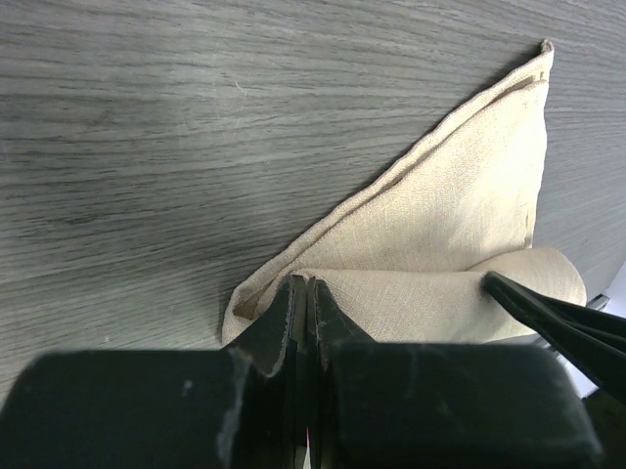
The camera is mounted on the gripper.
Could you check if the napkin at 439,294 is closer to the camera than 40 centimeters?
Yes.
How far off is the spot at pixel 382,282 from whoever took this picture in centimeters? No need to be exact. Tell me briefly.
Seen from the camera, the spot at pixel 382,282 lies at a depth of 17 centimeters.
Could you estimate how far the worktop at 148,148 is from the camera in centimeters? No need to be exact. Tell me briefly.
The worktop at 148,148 is at a depth of 10 centimeters.
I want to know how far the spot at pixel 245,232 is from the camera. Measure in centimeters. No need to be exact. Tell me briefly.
The spot at pixel 245,232 appears at a camera distance of 13 centimeters.
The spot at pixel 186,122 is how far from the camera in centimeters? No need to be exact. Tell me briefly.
In camera coordinates, the spot at pixel 186,122 has a depth of 10 centimeters.
